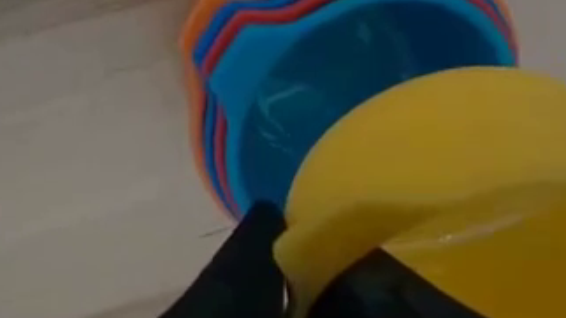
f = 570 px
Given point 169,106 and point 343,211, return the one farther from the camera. Point 169,106 sits farther back.
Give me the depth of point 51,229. Depth: 0.194 m.
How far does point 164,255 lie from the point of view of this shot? The depth is 0.214 m.
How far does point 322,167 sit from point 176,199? Straight line: 0.120 m.
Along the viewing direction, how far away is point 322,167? Around 0.092 m.
